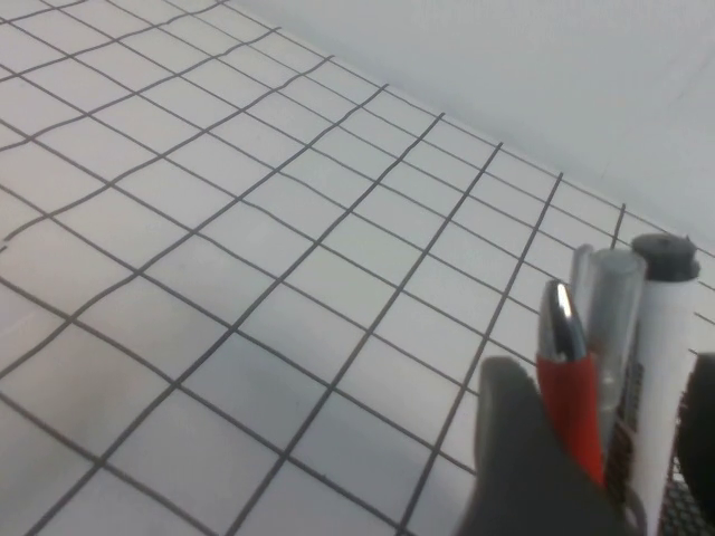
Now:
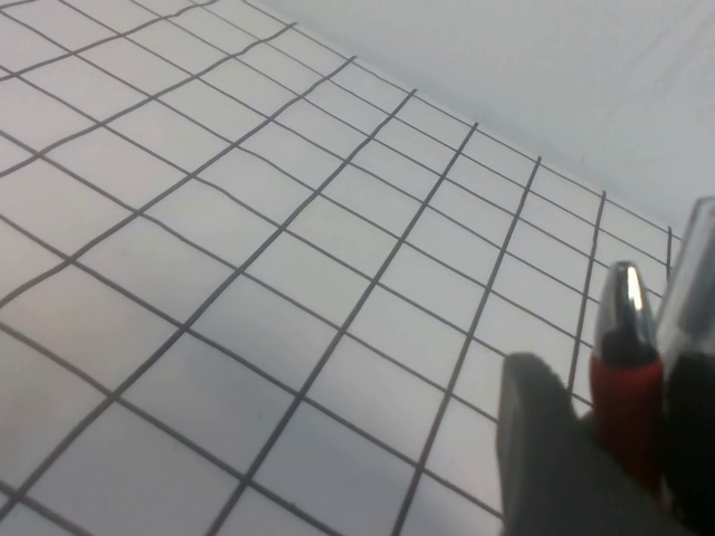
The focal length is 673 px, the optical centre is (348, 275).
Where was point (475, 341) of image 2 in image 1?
[490, 341]
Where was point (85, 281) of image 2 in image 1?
[150, 290]
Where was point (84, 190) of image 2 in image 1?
[148, 213]
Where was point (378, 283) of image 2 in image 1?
[402, 290]
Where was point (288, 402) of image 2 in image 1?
[321, 392]
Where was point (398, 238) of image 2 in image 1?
[422, 250]
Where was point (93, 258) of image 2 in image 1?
[156, 271]
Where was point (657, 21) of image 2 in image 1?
[666, 46]
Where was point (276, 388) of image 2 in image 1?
[311, 380]
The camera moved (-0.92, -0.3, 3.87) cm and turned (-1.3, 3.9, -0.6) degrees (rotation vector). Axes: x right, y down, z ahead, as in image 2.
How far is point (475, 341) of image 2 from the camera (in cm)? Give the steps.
In image 1: (490, 341)
Lens distortion: small
Without the rotation = (490, 341) rotated by (1.3, -3.9, 0.6) degrees = (442, 326)
Disparity in x = 442 − 475 = -33 px
Pixels from centre = 442 − 348 = 94 px
Depth = (focal length × move right − pixels from centre × move ahead) ÷ disparity = (673 × (-0.92) − 94 × 3.87) ÷ (-33) = (-619.16 − 363.78) ÷ (-33) = -982.94 ÷ (-33) = 29.8 cm
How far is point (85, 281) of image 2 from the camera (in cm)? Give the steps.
In image 1: (150, 290)
Lens distortion: small
Without the rotation = (150, 290) rotated by (1.3, -3.9, 0.6) degrees = (99, 273)
Disparity in x = 99 − 85 = 14 px
Pixels from centre = 99 − 348 = -249 px
Depth = (focal length × move right − pixels from centre × move ahead) ÷ disparity = (673 × (-0.92) − (-249) × 3.87) ÷ 14 = (-619.16 − (-963.63)) ÷ 14 = 344.47 ÷ 14 = 24.6 cm
